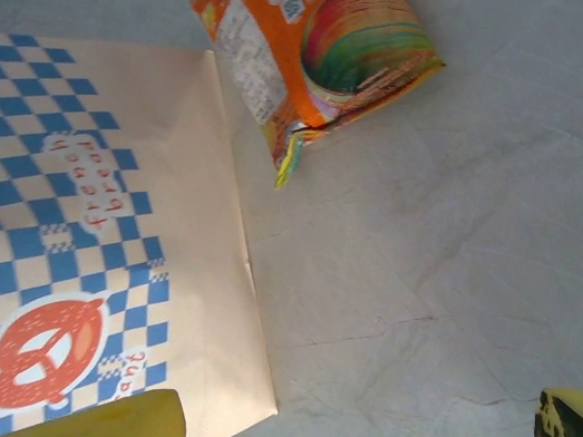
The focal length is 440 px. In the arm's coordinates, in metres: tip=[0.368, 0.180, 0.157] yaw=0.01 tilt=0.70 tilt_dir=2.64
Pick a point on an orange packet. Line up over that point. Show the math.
Orange packet: pixel (312, 56)
Going straight down, the gripper lands at: (534, 287)
Gap right in the image: about -0.095 m
Gap up in the image: about 0.110 m
Image right, in the arm's axes = (cos(yaw), sin(yaw)) = (cos(0.01), sin(0.01)) = (1.000, 0.010)
Image up, in the arm's axes = (-sin(yaw), cos(yaw)) = (-0.010, 1.000)
Move = gap right * image right + gap up * image up = -0.095 * (1.000, 0.010) + 0.110 * (-0.010, 1.000) = (-0.096, 0.109) m
New position = tip + move = (0.368, 0.180) + (-0.096, 0.109) = (0.272, 0.289) m
Length of the move = sqrt((-0.096)^2 + 0.109^2) = 0.145 m
Lined up before the move (within 0.02 m)? 0.145 >= 0.02, so no
